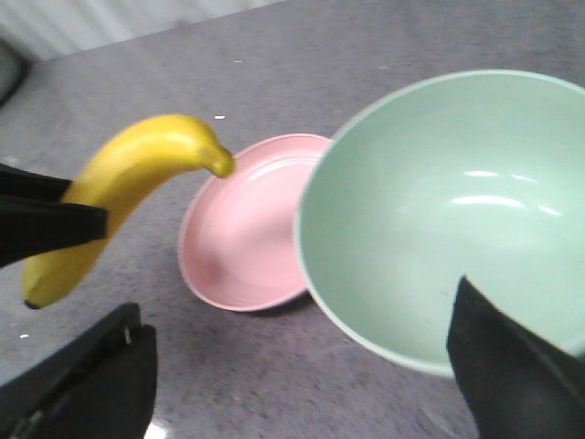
Using depth, how far is pixel (567, 137) from pixel (322, 53) in cm? Reply in plain English. -> Roughly 38.2 centimeters in a straight line.
Using depth, how far is pixel (30, 64) from pixel (228, 146) in cm? Reply in plain English. -> Roughly 83.7 centimeters in a straight line.
Using depth, how far is pixel (497, 29) from pixel (105, 125) in cm? Reply in plain English. -> Roughly 59.9 centimeters in a straight line.
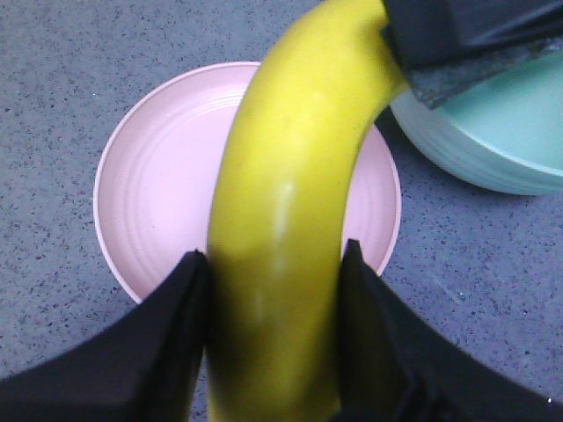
Using depth, how far is pixel (129, 141) from pixel (234, 74) in cm? Reply in plain English. -> Roughly 9.0 centimeters in a straight line.
Using depth, how far is pixel (383, 33) from pixel (494, 53) in cm? Reply in plain English. -> Roughly 3.0 centimeters in a straight line.
Using depth, how far is pixel (192, 49) from pixel (24, 155) in cm? Reply in plain English. -> Roughly 14.9 centimeters in a straight line.
